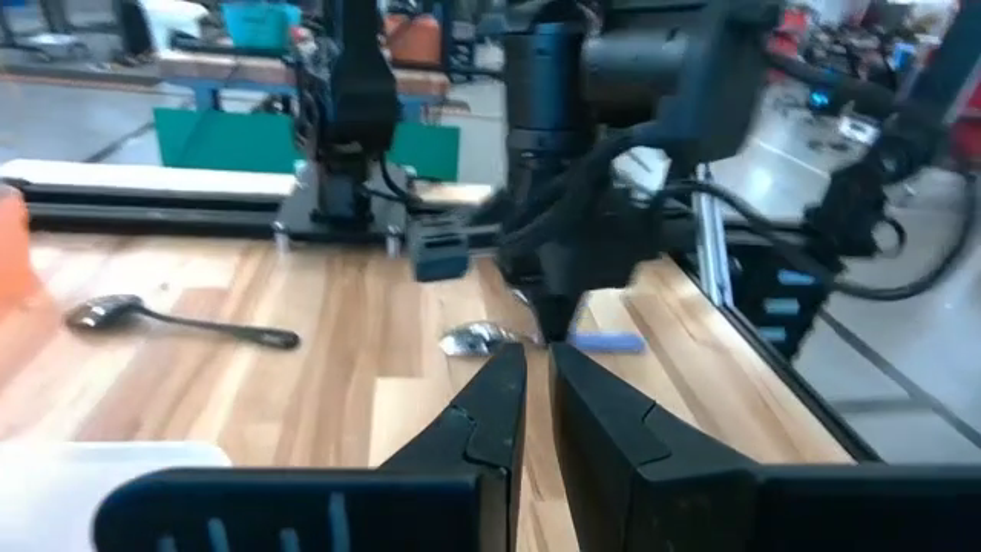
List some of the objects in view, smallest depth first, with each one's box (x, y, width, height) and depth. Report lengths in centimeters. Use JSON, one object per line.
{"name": "white plastic tray", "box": [0, 442, 231, 110], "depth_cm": 20.1}
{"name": "black ladle", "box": [64, 294, 236, 56], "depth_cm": 36.7}
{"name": "green board", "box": [155, 107, 305, 74], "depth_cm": 137.1}

